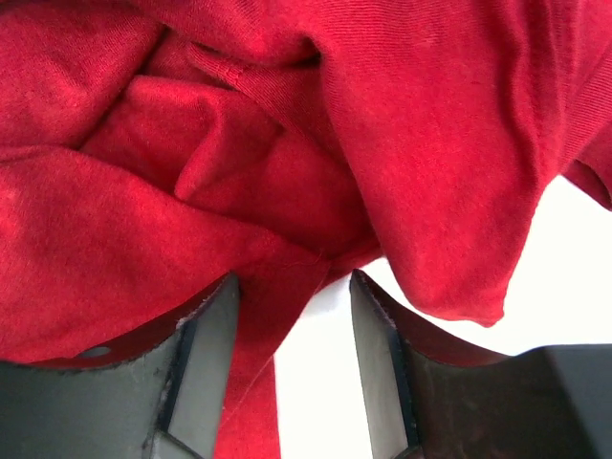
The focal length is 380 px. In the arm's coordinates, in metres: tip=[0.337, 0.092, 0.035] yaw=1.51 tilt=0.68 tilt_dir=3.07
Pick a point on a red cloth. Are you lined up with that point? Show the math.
Red cloth: at (268, 143)
Where the gripper would land, going straight down: (294, 281)
Gap right in the image ≈ -0.007 m
Gap up in the image ≈ 0.052 m
Image right, in the arm's axes = (cos(yaw), sin(yaw)) = (cos(1.51), sin(1.51)) = (0.061, 0.998)
Image up, in the arm's axes = (-sin(yaw), cos(yaw)) = (-0.998, 0.061)
Move = gap right × image right + gap up × image up = -0.007 × (0.061, 0.998) + 0.052 × (-0.998, 0.061) = (-0.052, -0.004) m
Target = tip + move = (0.337, 0.092) + (-0.052, -0.004) = (0.285, 0.088) m
Length of the move = √((-0.052)² + (-0.004)²) = 0.052 m
Lined up (within 0.02 m)? 0.052 ≥ 0.02, so no
